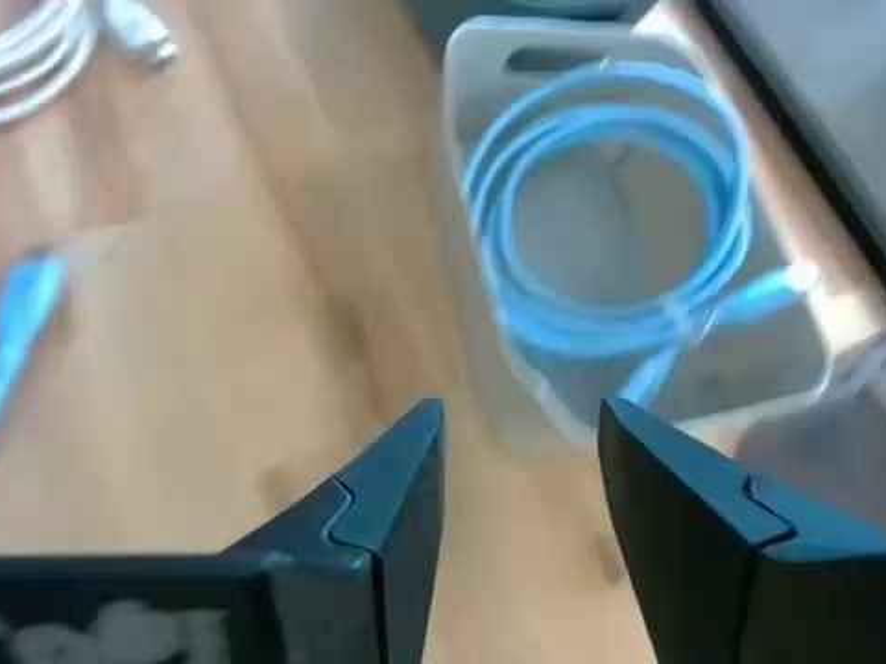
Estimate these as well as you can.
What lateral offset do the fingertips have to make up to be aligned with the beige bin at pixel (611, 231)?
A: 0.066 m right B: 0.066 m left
A
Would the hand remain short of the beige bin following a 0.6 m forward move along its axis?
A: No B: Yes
A
